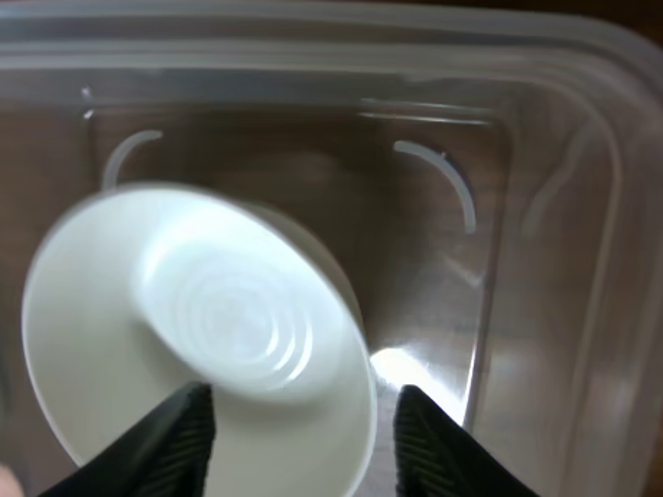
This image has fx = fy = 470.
### Does the spot at x=484, y=285 or the spot at x=634, y=70 sit farther from the camera?
The spot at x=484, y=285.

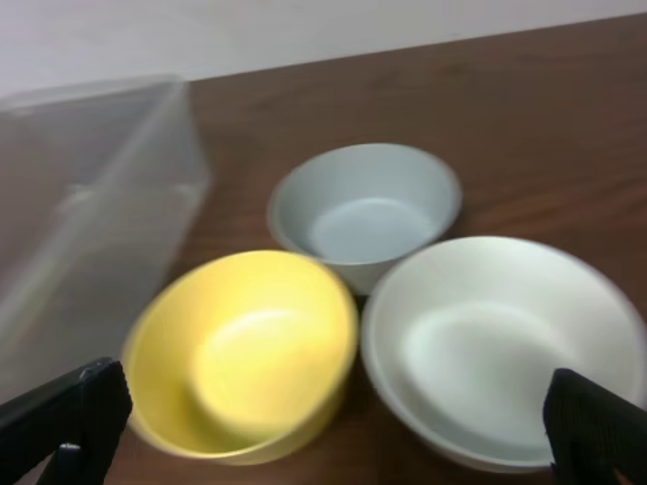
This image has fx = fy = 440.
### Does the spot at x=445, y=85 or the spot at x=188, y=201 sit farther from the camera?
The spot at x=445, y=85.

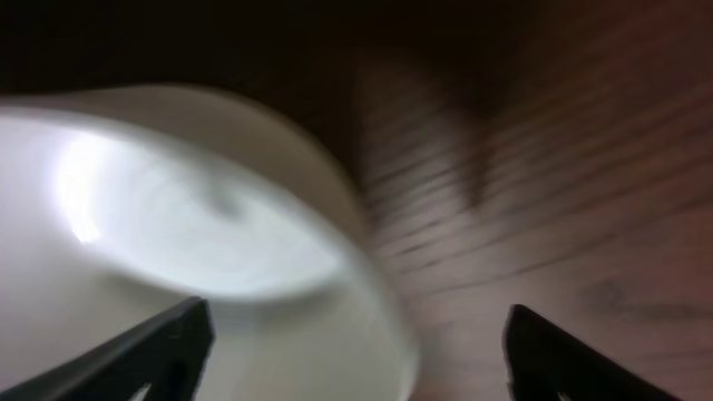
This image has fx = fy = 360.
### Does the spot at x=86, y=145 or the spot at x=393, y=384 sit farther from the camera?
The spot at x=393, y=384.

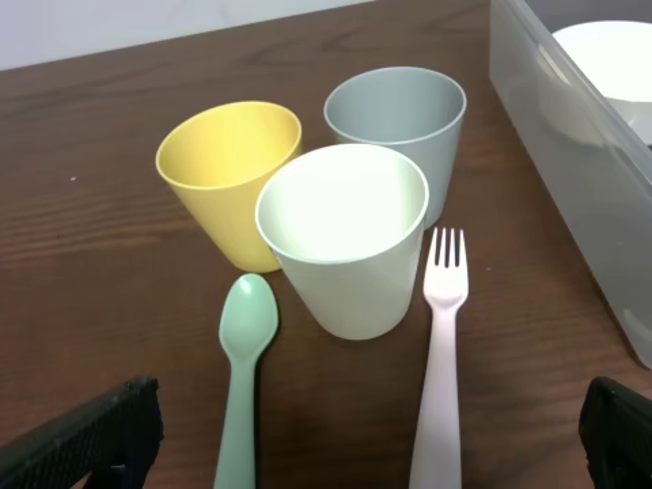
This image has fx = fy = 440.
### Does the spot at x=374, y=288 or the spot at x=558, y=326 sit farther from the camera?
The spot at x=558, y=326.

